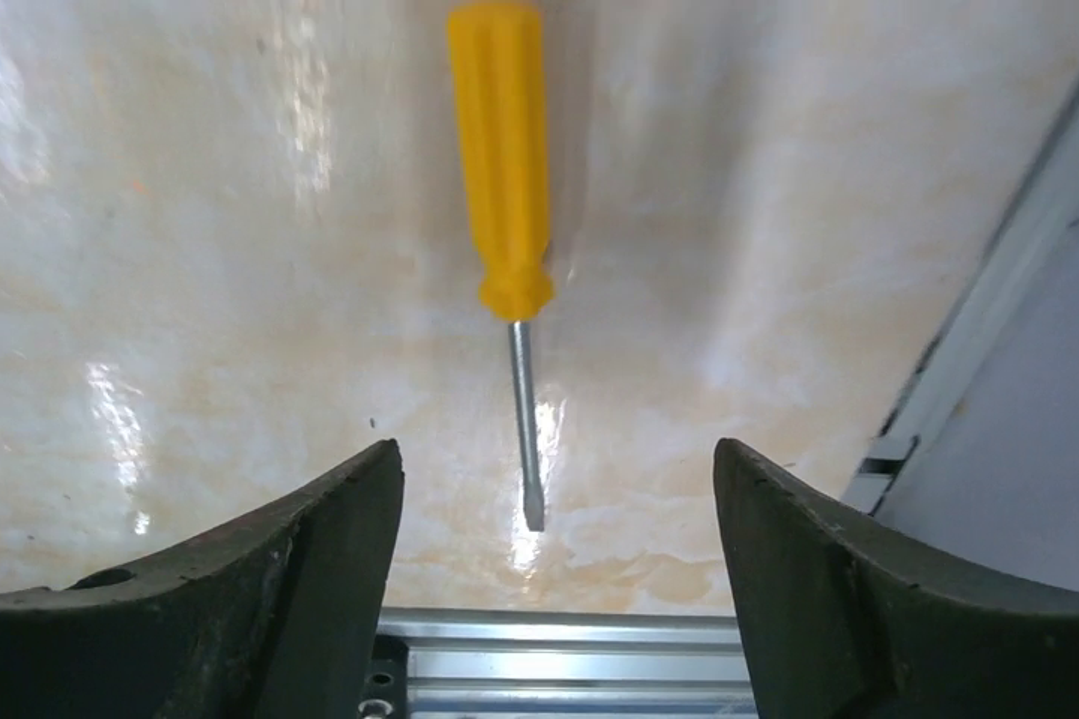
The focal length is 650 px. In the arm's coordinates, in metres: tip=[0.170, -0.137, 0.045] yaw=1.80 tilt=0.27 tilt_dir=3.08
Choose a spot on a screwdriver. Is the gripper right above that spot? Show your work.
Screwdriver: at (492, 29)
Spot straight below the gripper: (548, 359)
Gap right in the picture ≈ -0.011 m
Gap up in the picture ≈ 0.085 m
Picture right, in the arm's axes = (cos(yaw), sin(yaw)) = (cos(1.80), sin(1.80)) = (-0.227, 0.974)
Picture up, in the arm's axes = (-sin(yaw), cos(yaw)) = (-0.974, -0.227)
Move = gap right × picture right + gap up × picture up = -0.011 × (-0.227, 0.974) + 0.085 × (-0.974, -0.227) = (-0.080, -0.030) m
New position = tip + move = (0.170, -0.137) + (-0.080, -0.030) = (0.090, -0.167) m
Length of the move = √((-0.080)² + (-0.030)²) = 0.085 m
Lined up (within 0.02 m)? 0.085 ≥ 0.02, so no
